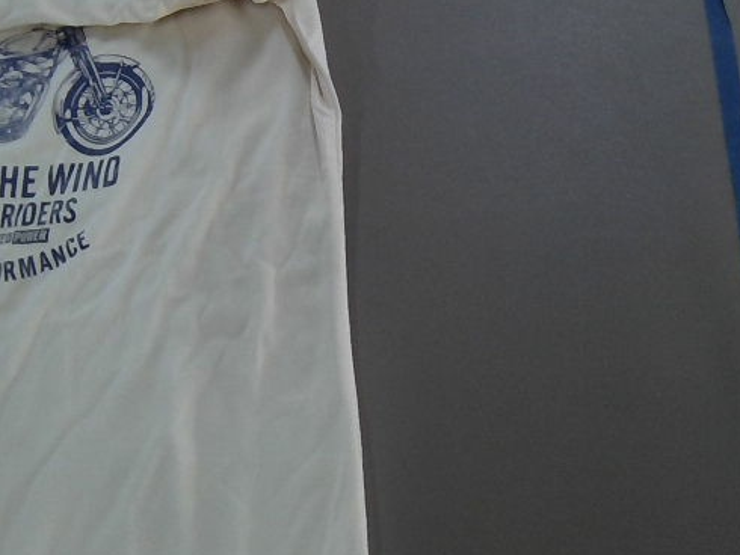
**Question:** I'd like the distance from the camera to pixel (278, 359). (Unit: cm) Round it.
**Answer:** 29

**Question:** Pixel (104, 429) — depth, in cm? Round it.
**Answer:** 30

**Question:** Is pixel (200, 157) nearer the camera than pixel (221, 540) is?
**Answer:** no

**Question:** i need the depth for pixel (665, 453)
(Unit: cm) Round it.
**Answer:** 26

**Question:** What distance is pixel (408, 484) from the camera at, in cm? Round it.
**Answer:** 27

